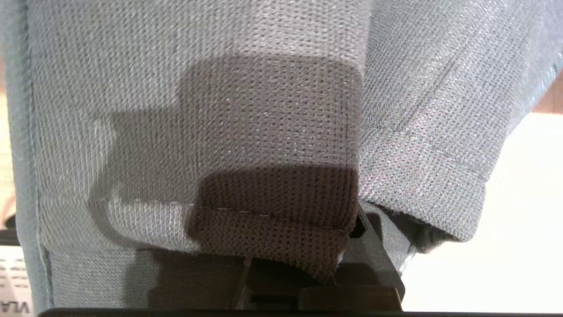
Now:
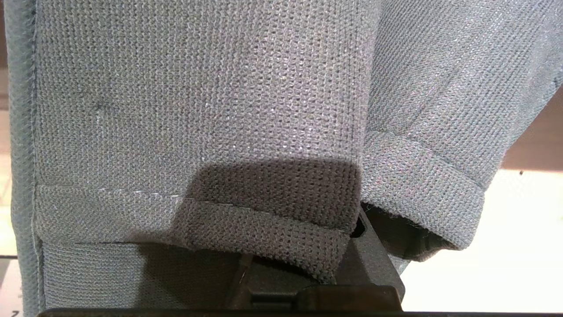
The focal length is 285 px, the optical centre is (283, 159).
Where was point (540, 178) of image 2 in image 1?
out of view
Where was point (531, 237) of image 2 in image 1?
out of view
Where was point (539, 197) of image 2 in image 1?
out of view
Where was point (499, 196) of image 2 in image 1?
[539, 146]
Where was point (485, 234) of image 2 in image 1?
[514, 190]
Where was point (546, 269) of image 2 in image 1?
out of view
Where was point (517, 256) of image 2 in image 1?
[545, 213]
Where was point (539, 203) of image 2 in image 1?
out of view
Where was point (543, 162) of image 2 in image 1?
out of view
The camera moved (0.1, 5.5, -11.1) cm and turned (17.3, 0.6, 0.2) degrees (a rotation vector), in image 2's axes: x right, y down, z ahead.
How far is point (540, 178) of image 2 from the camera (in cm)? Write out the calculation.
Match in image 1: out of view, so can't triangulate
Depth by eye ≈ 68.6 cm
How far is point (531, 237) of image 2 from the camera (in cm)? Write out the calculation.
Match in image 1: out of view, so can't triangulate
Depth by eye ≈ 63.9 cm
